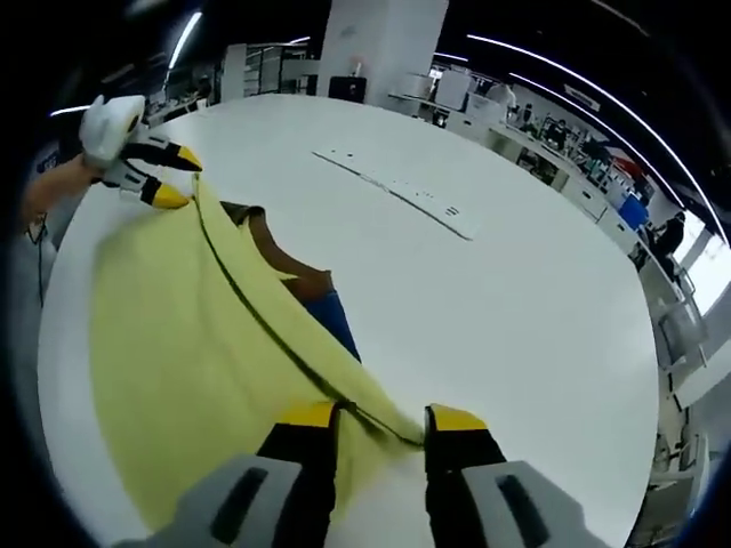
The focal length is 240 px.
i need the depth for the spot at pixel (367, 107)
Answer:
Close to 0.80 m.
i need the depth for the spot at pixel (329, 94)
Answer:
Close to 1.92 m.
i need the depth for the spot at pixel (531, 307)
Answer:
Close to 0.21 m.
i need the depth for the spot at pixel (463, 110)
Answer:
Close to 1.63 m.
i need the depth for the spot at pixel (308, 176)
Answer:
Close to 0.29 m.
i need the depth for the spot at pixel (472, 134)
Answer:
Close to 1.62 m.
